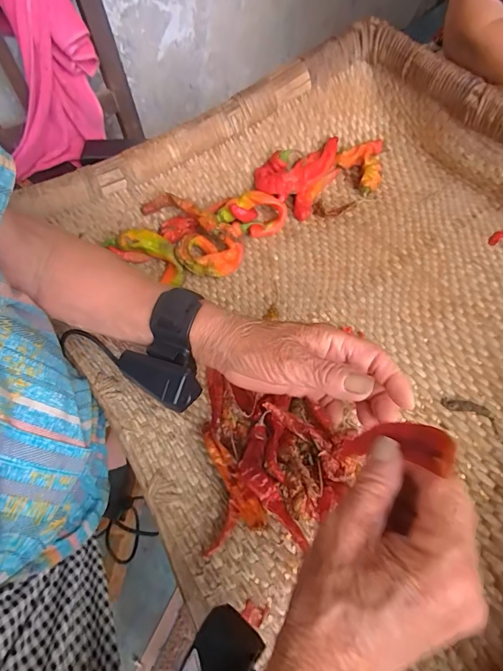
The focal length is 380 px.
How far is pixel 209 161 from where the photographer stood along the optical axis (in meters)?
0.51

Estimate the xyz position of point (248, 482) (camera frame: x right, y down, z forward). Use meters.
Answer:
(-0.004, 0.123, 0.331)

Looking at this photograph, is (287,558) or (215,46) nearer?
(287,558)

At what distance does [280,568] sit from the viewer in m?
0.32

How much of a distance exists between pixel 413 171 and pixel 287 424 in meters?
0.43

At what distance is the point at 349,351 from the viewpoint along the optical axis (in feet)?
0.90

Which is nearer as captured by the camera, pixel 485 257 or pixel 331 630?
pixel 331 630

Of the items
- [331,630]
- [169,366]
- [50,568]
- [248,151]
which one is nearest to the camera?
[331,630]

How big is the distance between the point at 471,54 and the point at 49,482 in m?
0.73

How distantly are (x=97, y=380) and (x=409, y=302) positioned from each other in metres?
0.35

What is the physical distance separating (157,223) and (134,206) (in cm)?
3.6

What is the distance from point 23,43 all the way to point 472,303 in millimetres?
692

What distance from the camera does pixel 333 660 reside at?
16.8 centimetres

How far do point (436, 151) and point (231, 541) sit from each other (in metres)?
0.56

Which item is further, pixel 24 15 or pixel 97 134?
pixel 97 134

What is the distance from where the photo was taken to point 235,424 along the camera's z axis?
37.1 centimetres

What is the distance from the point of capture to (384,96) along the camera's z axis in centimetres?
56.4

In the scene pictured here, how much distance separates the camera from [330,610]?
0.570 ft

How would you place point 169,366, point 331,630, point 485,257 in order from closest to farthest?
point 331,630
point 169,366
point 485,257

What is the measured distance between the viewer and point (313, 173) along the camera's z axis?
0.52 metres

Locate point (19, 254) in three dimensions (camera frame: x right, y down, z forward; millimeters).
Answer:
(-182, -64, 286)

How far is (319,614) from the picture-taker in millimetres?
175

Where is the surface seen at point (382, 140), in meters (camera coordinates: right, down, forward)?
(0.191, -0.287, 0.563)
